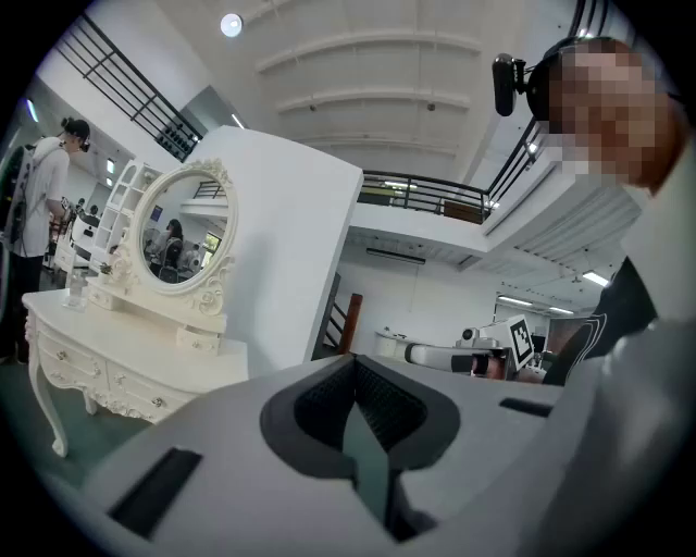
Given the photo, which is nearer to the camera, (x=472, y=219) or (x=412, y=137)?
(x=472, y=219)

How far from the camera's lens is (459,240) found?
2369 millimetres

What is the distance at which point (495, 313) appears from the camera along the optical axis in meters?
3.264

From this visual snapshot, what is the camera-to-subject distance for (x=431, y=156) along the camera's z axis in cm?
389.4

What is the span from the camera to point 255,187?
1.252 m

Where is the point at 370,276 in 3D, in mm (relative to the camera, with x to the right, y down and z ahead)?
(473, 2, 3785)

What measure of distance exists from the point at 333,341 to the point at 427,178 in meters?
3.682

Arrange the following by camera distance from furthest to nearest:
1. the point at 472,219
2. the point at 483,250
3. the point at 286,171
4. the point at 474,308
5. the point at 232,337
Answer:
1. the point at 474,308
2. the point at 472,219
3. the point at 483,250
4. the point at 286,171
5. the point at 232,337

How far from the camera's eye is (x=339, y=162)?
1.126 m

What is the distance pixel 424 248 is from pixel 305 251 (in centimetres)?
299.4

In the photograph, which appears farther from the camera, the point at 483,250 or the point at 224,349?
the point at 483,250

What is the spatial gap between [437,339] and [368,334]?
5.151 feet

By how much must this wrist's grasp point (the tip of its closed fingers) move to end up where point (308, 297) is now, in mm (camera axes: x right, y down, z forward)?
(-243, 64, 796)

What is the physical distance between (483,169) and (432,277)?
3290mm

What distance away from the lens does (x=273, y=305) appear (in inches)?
36.80

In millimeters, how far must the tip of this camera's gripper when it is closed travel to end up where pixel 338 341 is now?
2944

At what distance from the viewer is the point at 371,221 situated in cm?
272.4

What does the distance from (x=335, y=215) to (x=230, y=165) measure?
1.730 meters

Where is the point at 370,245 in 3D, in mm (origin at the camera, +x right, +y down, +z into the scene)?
(464, -720, 3685)

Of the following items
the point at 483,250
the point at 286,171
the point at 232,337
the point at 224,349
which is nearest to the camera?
the point at 224,349

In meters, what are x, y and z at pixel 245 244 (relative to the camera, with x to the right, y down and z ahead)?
(-0.785, -0.244, 1.098)

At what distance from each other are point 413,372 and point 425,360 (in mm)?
114

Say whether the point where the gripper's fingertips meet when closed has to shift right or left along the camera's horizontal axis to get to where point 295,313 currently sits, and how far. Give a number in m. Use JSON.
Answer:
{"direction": "left", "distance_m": 0.320}

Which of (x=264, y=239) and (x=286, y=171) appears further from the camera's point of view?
(x=286, y=171)

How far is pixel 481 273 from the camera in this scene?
3.469 m

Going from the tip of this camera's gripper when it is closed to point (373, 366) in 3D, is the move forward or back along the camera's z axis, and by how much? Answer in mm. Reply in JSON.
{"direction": "back", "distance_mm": 19}

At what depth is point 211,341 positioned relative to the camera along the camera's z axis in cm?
50.6
